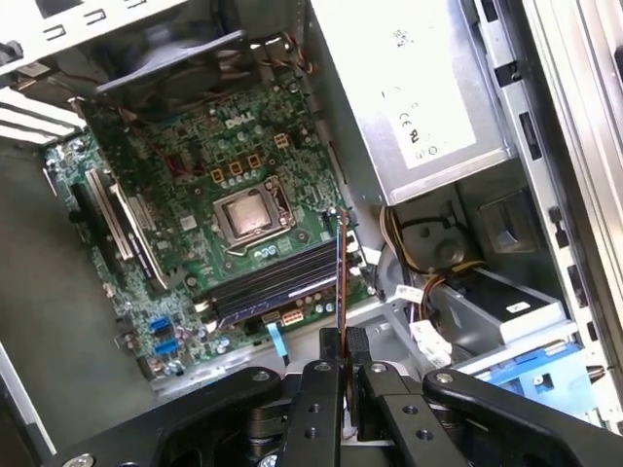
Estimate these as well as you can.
**Pixel <253, 74> to pixel <433, 266>, how far in inches? Reply in plain English.**
The real-world distance between pixel <253, 74> and pixel <433, 266> is approximately 9.6 inches.

**How far apart, point to point, are pixel <273, 50> and pixel <261, 128> in inches? Reply in plain English.**
Measured in 3D, the distance from pixel <273, 50> to pixel <261, 128> is 2.6 inches.

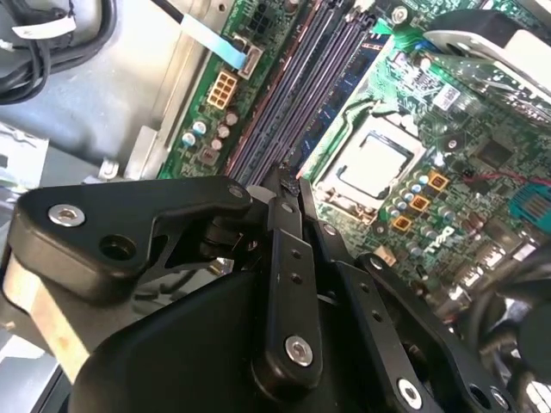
**Pixel <224, 372> to pixel <498, 399>, how far in inches? Reply in plain English.**
The real-world distance between pixel <224, 372> and pixel <498, 399> is approximately 2.5 inches.

**How far apart, point to point, are pixel <446, 263> and pixel <425, 64> in inches? Reply in plain English.**
Measured in 3D, the distance from pixel <446, 263> to pixel <425, 64> is 6.2 inches.

